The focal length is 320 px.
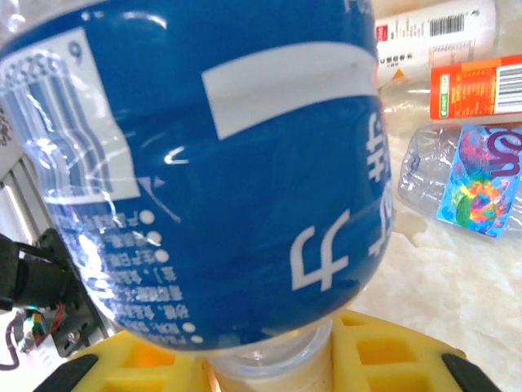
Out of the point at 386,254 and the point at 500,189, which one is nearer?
the point at 500,189

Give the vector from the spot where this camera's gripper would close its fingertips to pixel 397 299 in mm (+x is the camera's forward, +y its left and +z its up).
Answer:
(195, -123, -56)

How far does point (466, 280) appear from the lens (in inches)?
10.72

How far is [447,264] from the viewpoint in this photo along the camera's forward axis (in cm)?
28.2

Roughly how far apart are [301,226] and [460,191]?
0.253m

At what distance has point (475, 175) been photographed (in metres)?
0.251

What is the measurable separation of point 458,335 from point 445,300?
0.028m

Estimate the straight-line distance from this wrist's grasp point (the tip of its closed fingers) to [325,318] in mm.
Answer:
39

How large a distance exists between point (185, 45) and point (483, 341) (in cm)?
31.4

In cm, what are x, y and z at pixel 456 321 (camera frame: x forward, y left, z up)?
(26.6, -16.4, -10.2)

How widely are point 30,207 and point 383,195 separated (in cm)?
66.0

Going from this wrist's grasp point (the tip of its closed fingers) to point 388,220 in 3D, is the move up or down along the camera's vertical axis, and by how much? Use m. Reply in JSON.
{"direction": "up", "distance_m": 0.031}

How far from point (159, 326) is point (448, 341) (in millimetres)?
289

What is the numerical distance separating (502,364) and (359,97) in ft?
0.966

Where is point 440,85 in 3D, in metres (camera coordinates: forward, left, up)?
(0.278, -0.156, 0.100)

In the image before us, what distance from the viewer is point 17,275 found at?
39.5 centimetres

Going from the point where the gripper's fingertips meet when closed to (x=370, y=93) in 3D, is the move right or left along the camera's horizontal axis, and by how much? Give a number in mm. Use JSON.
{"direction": "right", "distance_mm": 19}

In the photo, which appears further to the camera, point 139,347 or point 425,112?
point 425,112

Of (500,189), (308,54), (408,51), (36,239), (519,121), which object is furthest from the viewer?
(36,239)

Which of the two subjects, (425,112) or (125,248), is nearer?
(125,248)

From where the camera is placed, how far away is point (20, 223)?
55.3 cm

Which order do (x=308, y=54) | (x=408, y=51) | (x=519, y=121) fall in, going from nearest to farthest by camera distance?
(x=308, y=54)
(x=519, y=121)
(x=408, y=51)

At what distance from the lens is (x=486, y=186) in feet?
0.809

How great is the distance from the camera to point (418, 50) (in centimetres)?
29.9

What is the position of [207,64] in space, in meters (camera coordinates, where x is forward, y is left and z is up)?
(0.043, 0.007, 0.018)

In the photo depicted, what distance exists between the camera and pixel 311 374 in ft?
0.191

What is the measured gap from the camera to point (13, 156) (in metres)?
0.615
